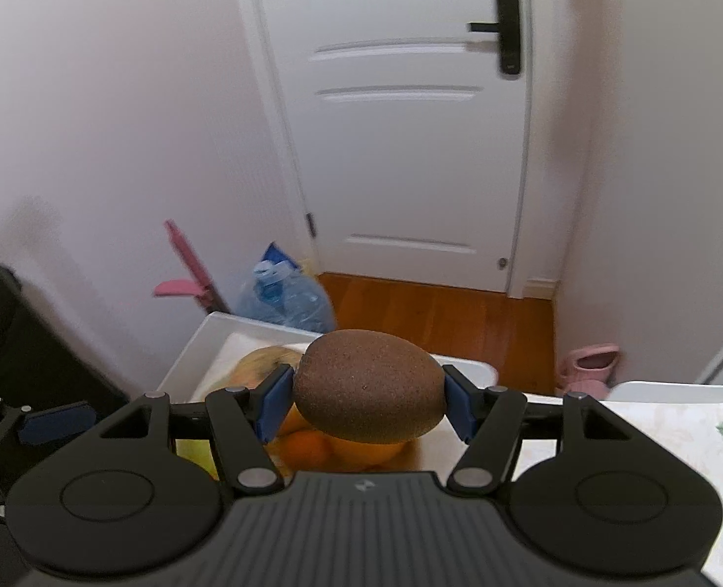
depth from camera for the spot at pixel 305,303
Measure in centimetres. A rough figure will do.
Maybe 91 centimetres.

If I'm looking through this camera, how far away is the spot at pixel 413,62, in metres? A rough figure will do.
Somewhere near 0.85 metres.

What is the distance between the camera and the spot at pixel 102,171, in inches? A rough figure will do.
Approximately 23 inches.

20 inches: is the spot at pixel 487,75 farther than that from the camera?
yes

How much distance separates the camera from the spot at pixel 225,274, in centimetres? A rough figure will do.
Somewhere near 105 centimetres.

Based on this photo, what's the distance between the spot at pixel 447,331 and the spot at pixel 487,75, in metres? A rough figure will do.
Best guess: 0.85 metres.

